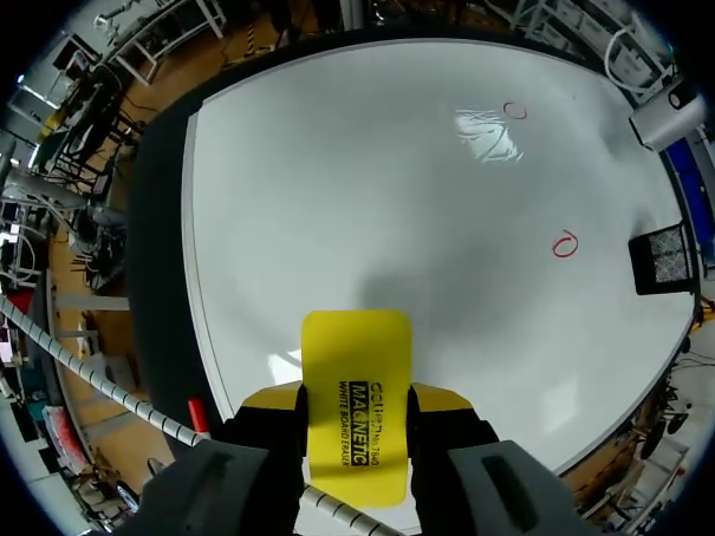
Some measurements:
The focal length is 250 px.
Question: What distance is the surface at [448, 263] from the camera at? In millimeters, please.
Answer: 185mm

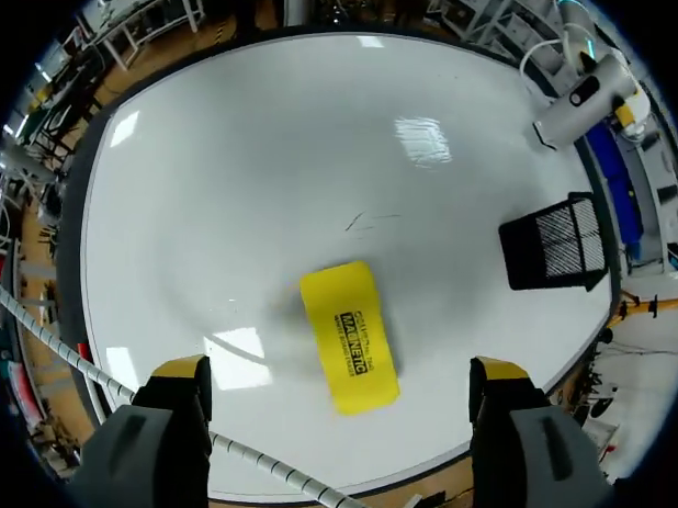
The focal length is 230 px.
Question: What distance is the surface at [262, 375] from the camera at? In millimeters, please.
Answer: 161mm

